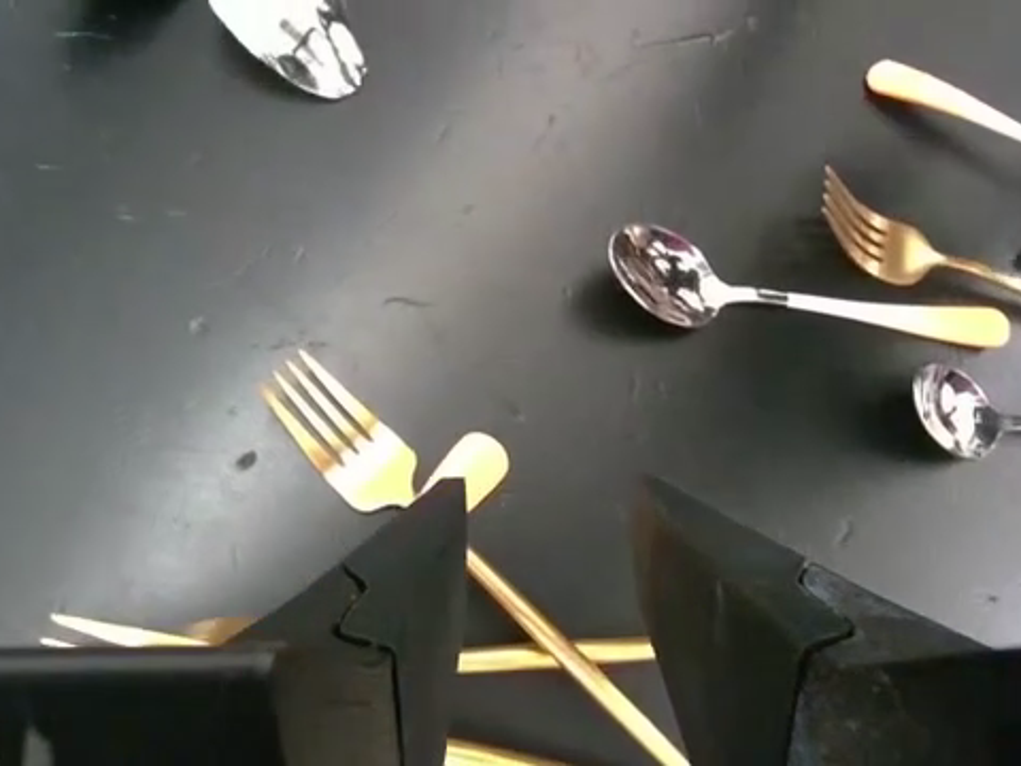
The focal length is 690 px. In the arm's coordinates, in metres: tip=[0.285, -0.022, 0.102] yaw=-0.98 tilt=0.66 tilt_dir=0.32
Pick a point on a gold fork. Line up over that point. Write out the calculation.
Gold fork: pixel (885, 243)
Spot straight below the gripper: (447, 550)
Offset right in the image ≈ 0.172 m
Offset up in the image ≈ 0.120 m
Image right, in the arm's axes = (cos(yaw), sin(yaw)) = (cos(-0.98), sin(-0.98)) = (0.557, -0.830)
Image up, in the arm's axes = (-sin(yaw), cos(yaw)) = (0.830, 0.557)
Move = offset right * image right + offset up * image up = 0.172 * (0.557, -0.830) + 0.120 * (0.830, 0.557) = (0.195, -0.076) m
Target = tip + move = (0.285, -0.022) + (0.195, -0.076) = (0.480, -0.098) m
Length of the move = sqrt(0.195^2 + (-0.076)^2) = 0.209 m
Lined up already (within 0.02 m)? 0.209 >= 0.02, so no
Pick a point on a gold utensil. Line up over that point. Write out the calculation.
Gold utensil: pixel (360, 456)
Spot straight below the gripper: (447, 550)
Offset right in the image ≈ -0.028 m
Offset up in the image ≈ 0.028 m
Image right, in the arm's axes = (cos(yaw), sin(yaw)) = (cos(-0.98), sin(-0.98)) = (0.557, -0.830)
Image up, in the arm's axes = (-sin(yaw), cos(yaw)) = (0.830, 0.557)
Move = offset right * image right + offset up * image up = -0.028 * (0.557, -0.830) + 0.028 * (0.830, 0.557) = (0.008, 0.039) m
Target = tip + move = (0.285, -0.022) + (0.008, 0.039) = (0.293, 0.017) m
Length of the move = sqrt(0.008^2 + 0.039^2) = 0.040 m
Lined up already (within 0.02 m)? 0.040 >= 0.02, so no
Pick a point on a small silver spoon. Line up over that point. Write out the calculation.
Small silver spoon: pixel (307, 52)
Spot straight below the gripper: (447, 550)
Offset right in the image ≈ -0.054 m
Offset up in the image ≈ 0.169 m
Image right, in the arm's axes = (cos(yaw), sin(yaw)) = (cos(-0.98), sin(-0.98)) = (0.557, -0.830)
Image up, in the arm's axes = (-sin(yaw), cos(yaw)) = (0.830, 0.557)
Move = offset right * image right + offset up * image up = -0.054 * (0.557, -0.830) + 0.169 * (0.830, 0.557) = (0.110, 0.139) m
Target = tip + move = (0.285, -0.022) + (0.110, 0.139) = (0.395, 0.117) m
Length of the move = sqrt(0.110^2 + 0.139^2) = 0.177 m
Lined up already (within 0.02 m)? 0.177 >= 0.02, so no
